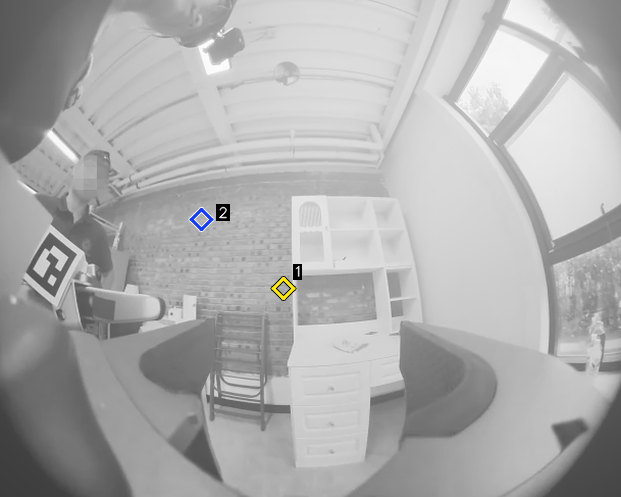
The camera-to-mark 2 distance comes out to 5.0 feet.
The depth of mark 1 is 4.5 feet.
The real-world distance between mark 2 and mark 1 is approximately 4.1 feet.
